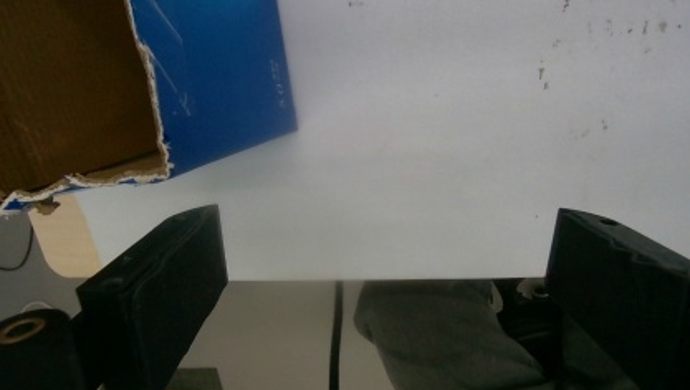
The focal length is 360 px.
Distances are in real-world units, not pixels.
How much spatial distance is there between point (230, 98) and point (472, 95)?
0.174 m

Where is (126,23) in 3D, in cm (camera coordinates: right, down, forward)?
(-14.3, -11.2, 23.6)

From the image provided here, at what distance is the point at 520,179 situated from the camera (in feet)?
0.907

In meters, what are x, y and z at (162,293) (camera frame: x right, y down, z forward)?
(-0.033, 0.018, 0.064)

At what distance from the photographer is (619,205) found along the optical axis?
0.270m

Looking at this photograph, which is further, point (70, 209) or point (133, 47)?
point (70, 209)

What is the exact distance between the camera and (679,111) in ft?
0.809

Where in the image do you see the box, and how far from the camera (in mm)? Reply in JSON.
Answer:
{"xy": [220, 83], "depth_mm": 176}

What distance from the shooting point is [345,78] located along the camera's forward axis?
0.274 meters

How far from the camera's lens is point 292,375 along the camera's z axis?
120.7 centimetres

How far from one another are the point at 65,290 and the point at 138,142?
135.2 centimetres

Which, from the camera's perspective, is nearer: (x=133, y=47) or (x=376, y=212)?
(x=133, y=47)

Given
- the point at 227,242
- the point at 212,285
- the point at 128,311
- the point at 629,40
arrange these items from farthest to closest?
1. the point at 227,242
2. the point at 629,40
3. the point at 212,285
4. the point at 128,311

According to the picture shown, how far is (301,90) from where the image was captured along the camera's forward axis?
0.282 meters

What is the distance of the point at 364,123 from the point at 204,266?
0.718ft

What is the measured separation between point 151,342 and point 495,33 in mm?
273

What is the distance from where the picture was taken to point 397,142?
0.283 metres

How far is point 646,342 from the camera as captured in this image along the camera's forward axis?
0.066m
